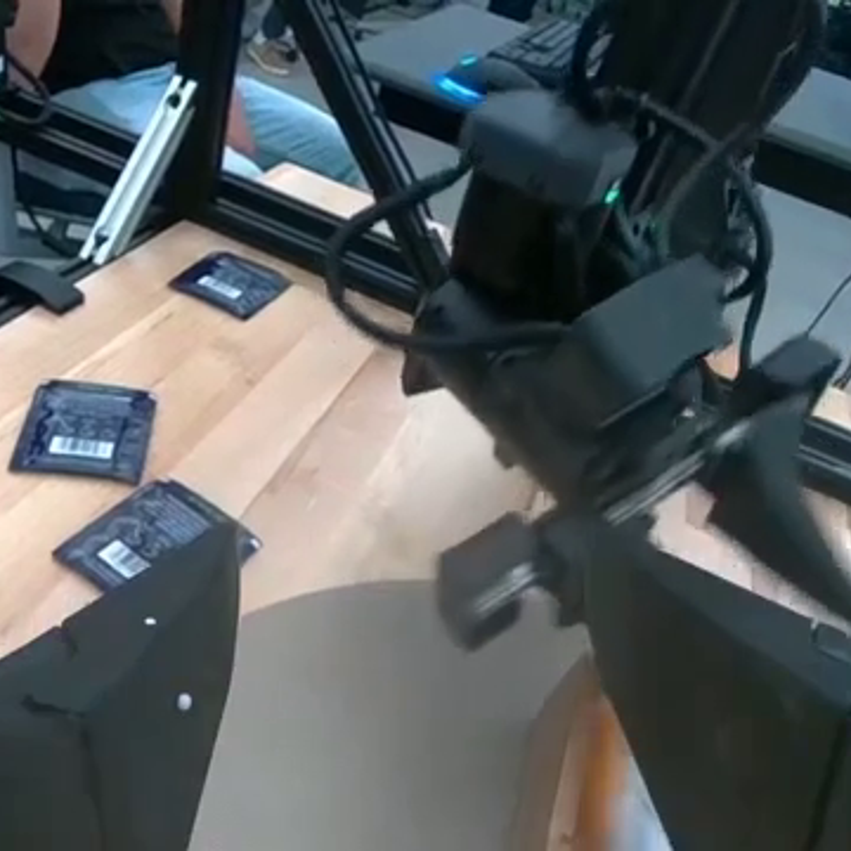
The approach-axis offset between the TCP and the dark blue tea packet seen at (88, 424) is 29 cm.
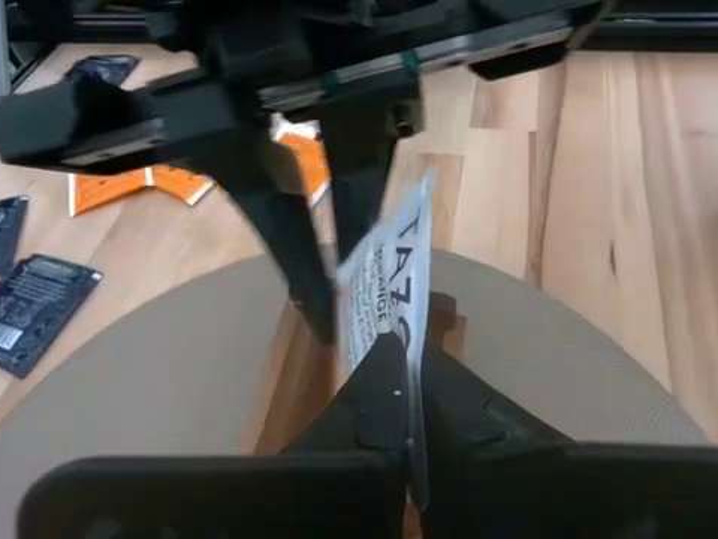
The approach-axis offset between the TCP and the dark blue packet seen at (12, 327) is 16 cm.
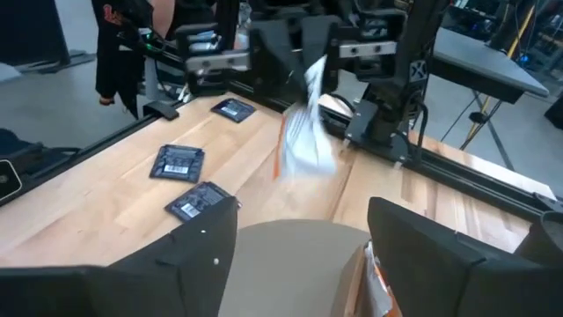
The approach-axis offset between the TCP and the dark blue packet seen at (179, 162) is 29 cm.
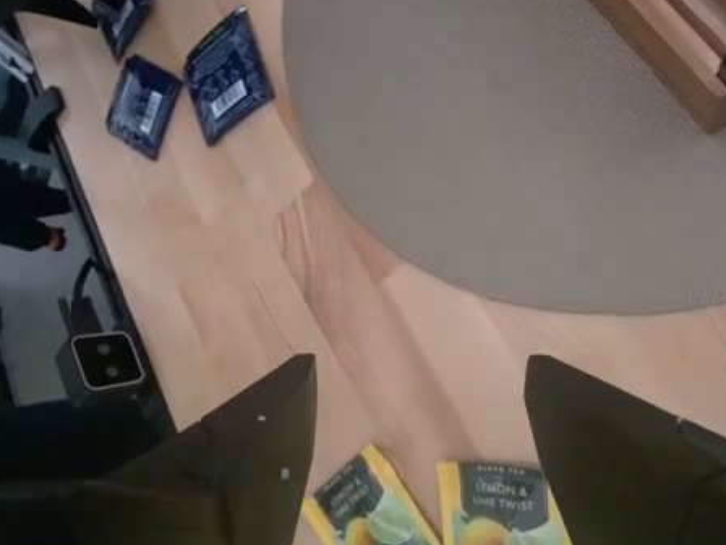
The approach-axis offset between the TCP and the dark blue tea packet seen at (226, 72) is 29 cm.
